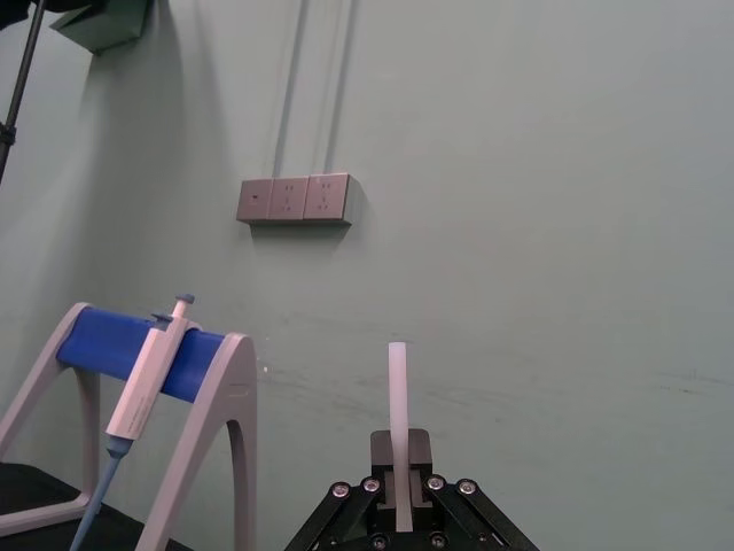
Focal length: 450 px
depth of point 155,247
(in cm) Return JSON.
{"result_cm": 110.9}
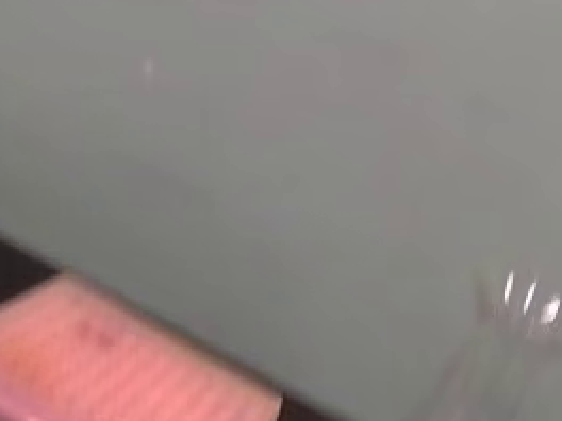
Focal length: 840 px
depth of point 190,77
(in cm) Return JSON.
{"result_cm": 72.3}
